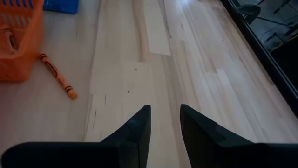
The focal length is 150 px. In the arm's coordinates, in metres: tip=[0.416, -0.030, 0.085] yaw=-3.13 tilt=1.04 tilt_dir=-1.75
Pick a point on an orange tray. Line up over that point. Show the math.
Orange tray: at (16, 42)
Where the gripper would land: (136, 144)
Error right in the picture: about -0.173 m
Error up in the picture: about 0.115 m
Picture right, in the arm's axes = (cos(yaw), sin(yaw)) = (cos(-3.13), sin(-3.13)) = (-1.000, -0.012)
Picture up, in the arm's axes = (-sin(yaw), cos(yaw)) = (0.012, -1.000)
Move = error right * picture right + error up * picture up = -0.173 * (-1.000, -0.012) + 0.115 * (0.012, -1.000) = (0.174, -0.113) m
Target = tip + move = (0.416, -0.030) + (0.174, -0.113) = (0.590, -0.143) m
Length of the move = sqrt(0.174^2 + (-0.113)^2) = 0.207 m
Lined up before the move (within 0.02 m)? 0.207 >= 0.02, so no
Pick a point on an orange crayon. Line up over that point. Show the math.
Orange crayon: at (57, 75)
Where the gripper would land: (136, 144)
Error right in the picture: about -0.108 m
Error up in the picture: about 0.071 m
Picture right, in the arm's axes = (cos(yaw), sin(yaw)) = (cos(-3.13), sin(-3.13)) = (-1.000, -0.012)
Picture up, in the arm's axes = (-sin(yaw), cos(yaw)) = (0.012, -1.000)
Move = error right * picture right + error up * picture up = -0.108 * (-1.000, -0.012) + 0.071 * (0.012, -1.000) = (0.109, -0.070) m
Target = tip + move = (0.416, -0.030) + (0.109, -0.070) = (0.525, -0.100) m
Length of the move = sqrt(0.109^2 + (-0.070)^2) = 0.130 m
Lined up before the move (within 0.02 m)? 0.130 >= 0.02, so no
